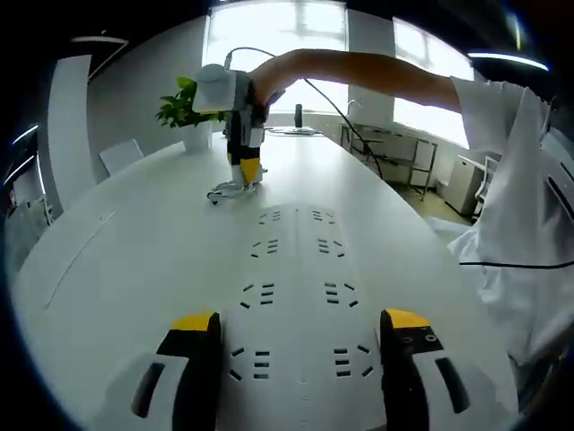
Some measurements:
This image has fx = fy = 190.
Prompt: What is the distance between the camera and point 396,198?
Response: 30.2 cm.

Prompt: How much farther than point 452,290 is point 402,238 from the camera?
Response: 7.3 cm.

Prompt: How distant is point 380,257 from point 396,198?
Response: 17.1 cm.

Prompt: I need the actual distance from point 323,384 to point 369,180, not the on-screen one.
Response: 37.5 cm.

